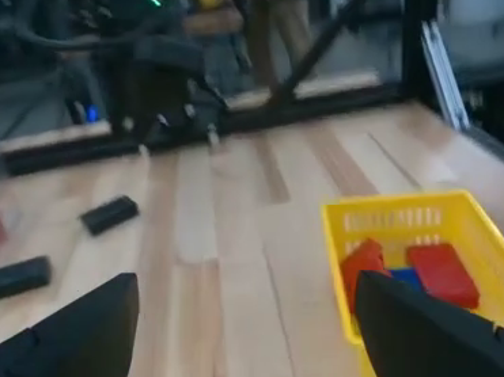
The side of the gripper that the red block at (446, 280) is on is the right.
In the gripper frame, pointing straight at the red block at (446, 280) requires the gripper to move down.
